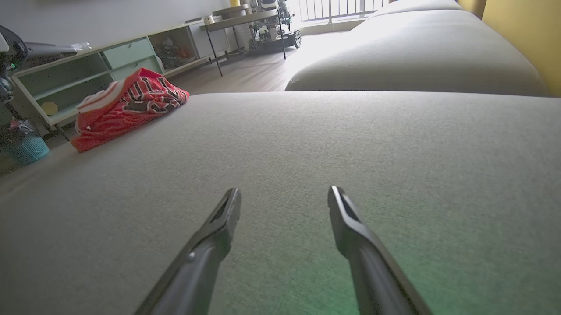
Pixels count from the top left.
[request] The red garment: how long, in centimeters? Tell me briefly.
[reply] Physically, the red garment is about 18.0 centimetres in length.
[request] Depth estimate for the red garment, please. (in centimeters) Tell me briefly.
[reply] The camera is separated from the red garment by 37.8 centimetres.
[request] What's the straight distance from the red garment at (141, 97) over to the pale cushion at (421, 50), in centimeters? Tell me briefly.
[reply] distance from the red garment at (141, 97) to the pale cushion at (421, 50) is roughly 63.1 centimetres
